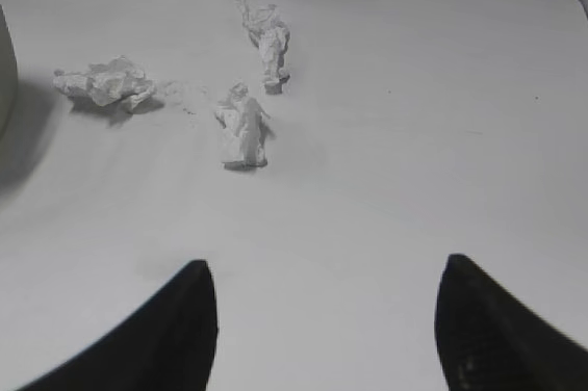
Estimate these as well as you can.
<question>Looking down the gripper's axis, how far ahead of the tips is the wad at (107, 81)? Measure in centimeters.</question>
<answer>Roughly 32.9 centimeters</answer>
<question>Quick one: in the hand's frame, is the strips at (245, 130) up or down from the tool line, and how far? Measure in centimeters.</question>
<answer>Down by 4.8 centimeters</answer>
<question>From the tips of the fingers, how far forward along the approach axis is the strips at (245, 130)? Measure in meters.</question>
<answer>Roughly 0.289 meters</answer>
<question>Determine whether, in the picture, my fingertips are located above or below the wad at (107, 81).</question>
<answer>Below</answer>
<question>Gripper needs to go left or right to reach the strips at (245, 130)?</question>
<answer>Left</answer>
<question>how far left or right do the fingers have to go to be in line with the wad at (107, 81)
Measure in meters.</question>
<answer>Left by 0.177 meters</answer>
